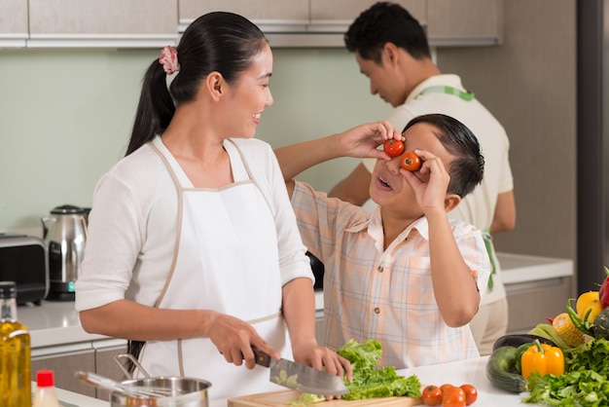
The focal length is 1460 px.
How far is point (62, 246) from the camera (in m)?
3.697
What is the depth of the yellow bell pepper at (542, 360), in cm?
251.7
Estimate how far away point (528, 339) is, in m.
2.665
